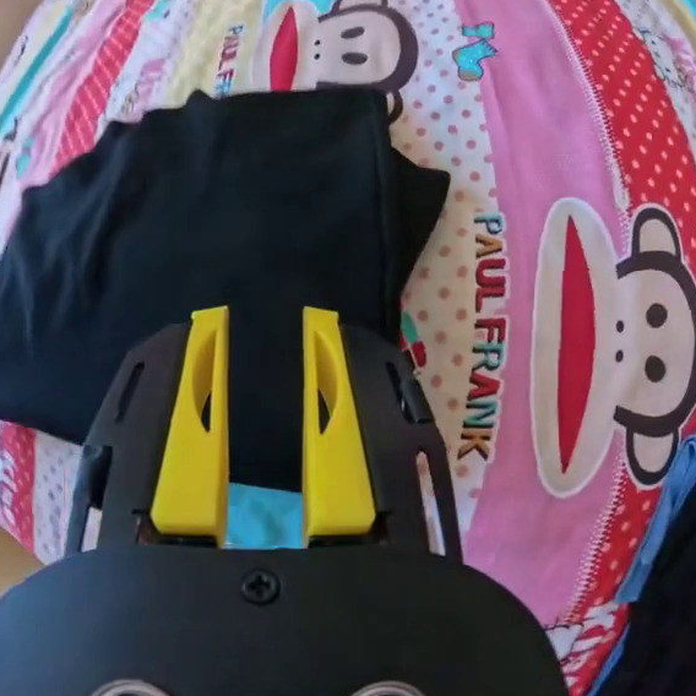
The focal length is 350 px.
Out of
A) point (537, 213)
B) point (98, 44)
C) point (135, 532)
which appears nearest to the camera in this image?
point (135, 532)

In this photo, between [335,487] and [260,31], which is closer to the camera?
[335,487]

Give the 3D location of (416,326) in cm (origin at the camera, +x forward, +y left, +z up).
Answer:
(24.1, -4.7, 1.4)

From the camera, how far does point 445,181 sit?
0.23 metres

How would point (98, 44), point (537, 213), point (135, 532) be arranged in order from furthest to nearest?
point (98, 44), point (537, 213), point (135, 532)

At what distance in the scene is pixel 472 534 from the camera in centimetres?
21.9

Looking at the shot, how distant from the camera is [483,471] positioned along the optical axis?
224mm

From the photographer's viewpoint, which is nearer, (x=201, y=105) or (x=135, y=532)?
(x=135, y=532)

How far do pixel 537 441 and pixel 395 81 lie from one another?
299 millimetres

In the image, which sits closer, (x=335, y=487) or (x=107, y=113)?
(x=335, y=487)

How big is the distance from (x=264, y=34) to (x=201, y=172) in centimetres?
19.6

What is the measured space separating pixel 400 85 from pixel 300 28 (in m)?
0.14

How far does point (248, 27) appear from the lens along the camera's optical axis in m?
0.28

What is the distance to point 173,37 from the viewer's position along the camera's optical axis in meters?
0.30

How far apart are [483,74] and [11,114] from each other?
0.82 m

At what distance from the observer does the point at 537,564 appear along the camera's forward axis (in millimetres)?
206

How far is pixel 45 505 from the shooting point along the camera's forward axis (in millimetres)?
270

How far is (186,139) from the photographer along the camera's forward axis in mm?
254

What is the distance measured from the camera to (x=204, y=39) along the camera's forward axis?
0.939 feet

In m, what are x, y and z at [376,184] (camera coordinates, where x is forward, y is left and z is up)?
(0.227, -0.024, 0.112)

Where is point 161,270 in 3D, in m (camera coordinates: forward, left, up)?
(0.240, 0.145, 0.061)

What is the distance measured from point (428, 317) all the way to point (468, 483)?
0.12 meters

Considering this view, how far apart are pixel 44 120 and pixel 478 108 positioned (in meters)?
0.62
